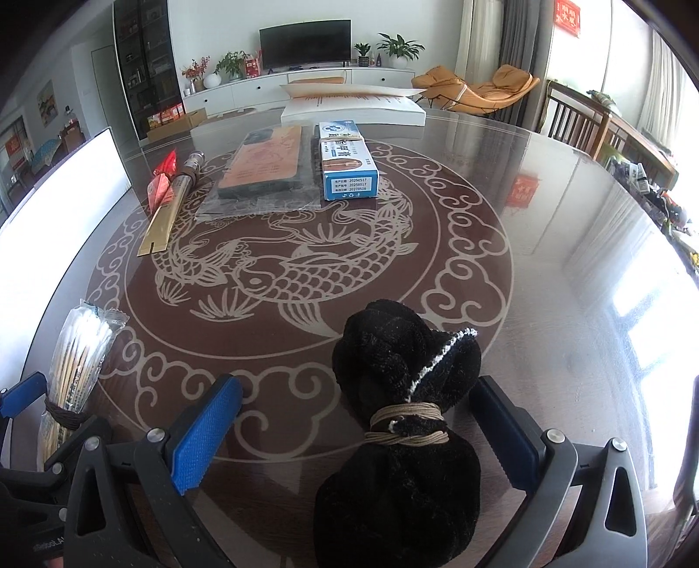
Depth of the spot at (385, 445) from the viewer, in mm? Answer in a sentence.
The depth of the spot at (385, 445) is 75 millimetres.
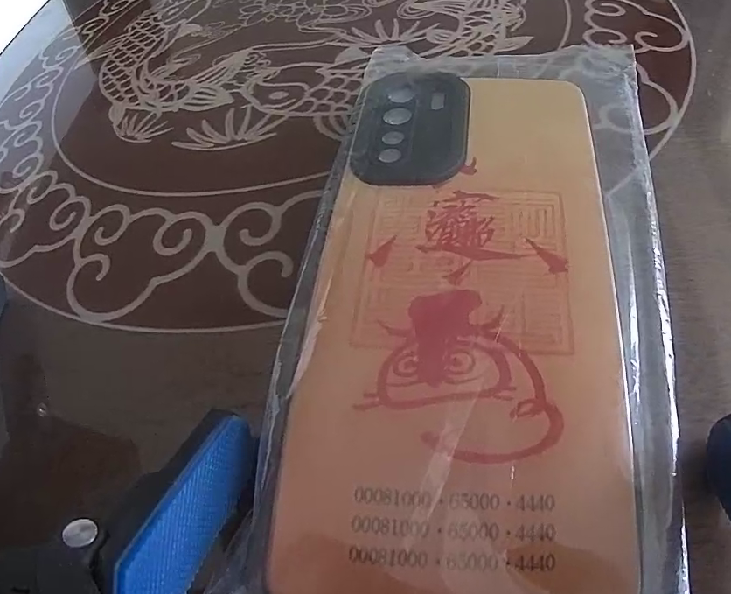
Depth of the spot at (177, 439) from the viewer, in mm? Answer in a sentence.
The depth of the spot at (177, 439) is 128 millimetres.
